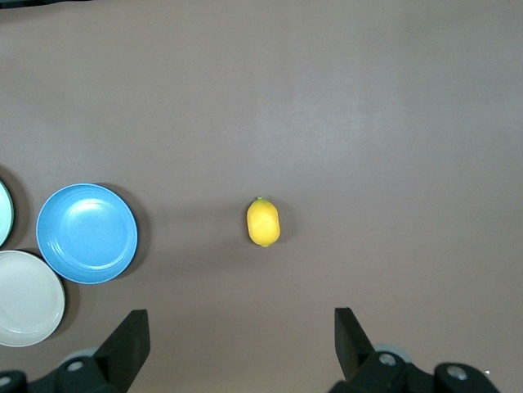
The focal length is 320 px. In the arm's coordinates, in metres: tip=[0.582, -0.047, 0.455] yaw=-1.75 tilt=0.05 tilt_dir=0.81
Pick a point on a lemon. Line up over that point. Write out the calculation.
Lemon: pixel (262, 213)
Where the gripper would land: (264, 210)
Error right in the picture ~ -0.003 m
Error up in the picture ~ -0.005 m
Picture right, in the arm's axes = (cos(yaw), sin(yaw)) = (cos(-1.75), sin(-1.75)) = (-0.178, -0.984)
Picture up, in the arm's axes = (-sin(yaw), cos(yaw)) = (0.984, -0.178)
Move = error right * picture right + error up * picture up = -0.003 * (-0.178, -0.984) + (-0.005) * (0.984, -0.178) = (-0.004, 0.004) m
Goal = tip + move = (0.582, -0.047) + (-0.004, 0.004) = (0.578, -0.043) m
Length of the move = sqrt((-0.004)**2 + 0.004**2) = 0.006 m
Lined up before the move (within 0.02 m)? 0.006 < 0.02, so yes
